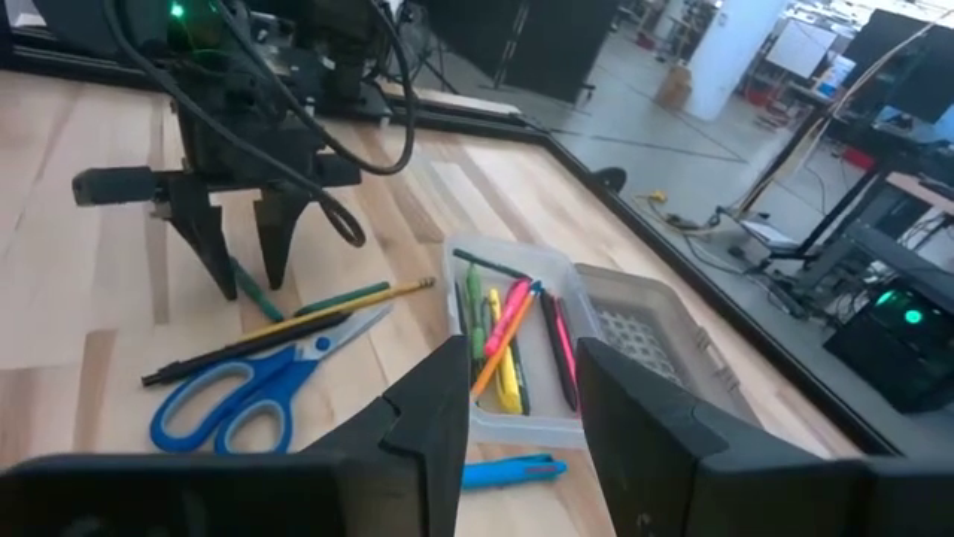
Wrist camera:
lateral move to align with the scissors (mm): 143 left
lateral move to align with the blue pen (mm): 22 right
the blue pen approach-axis distance ahead of gripper (mm): 159
